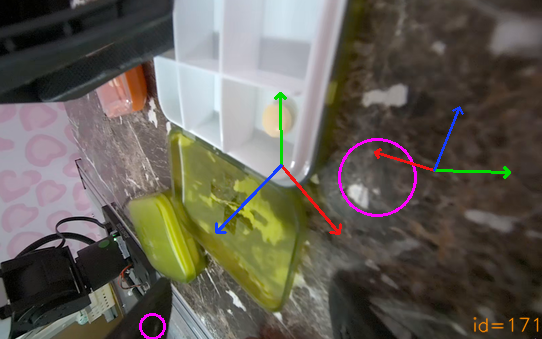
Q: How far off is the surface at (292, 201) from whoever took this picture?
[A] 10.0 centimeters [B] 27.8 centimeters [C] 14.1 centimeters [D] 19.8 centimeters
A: A
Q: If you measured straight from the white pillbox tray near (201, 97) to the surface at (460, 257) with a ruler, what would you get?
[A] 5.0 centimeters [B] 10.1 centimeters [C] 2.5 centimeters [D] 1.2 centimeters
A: B
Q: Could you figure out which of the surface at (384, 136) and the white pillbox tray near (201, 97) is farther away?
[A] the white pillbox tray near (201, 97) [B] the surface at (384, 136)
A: A
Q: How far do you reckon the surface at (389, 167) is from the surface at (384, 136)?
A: 0.9 centimeters
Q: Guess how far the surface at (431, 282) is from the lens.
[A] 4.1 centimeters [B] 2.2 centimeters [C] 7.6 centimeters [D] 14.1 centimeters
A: C
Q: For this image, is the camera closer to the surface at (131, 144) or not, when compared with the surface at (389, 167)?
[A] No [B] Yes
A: A
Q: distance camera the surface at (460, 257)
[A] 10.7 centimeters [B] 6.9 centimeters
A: B
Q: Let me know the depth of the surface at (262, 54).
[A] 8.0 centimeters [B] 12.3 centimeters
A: A
